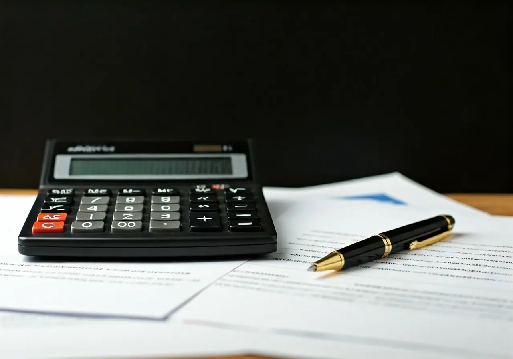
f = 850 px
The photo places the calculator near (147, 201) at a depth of 0.58 m.
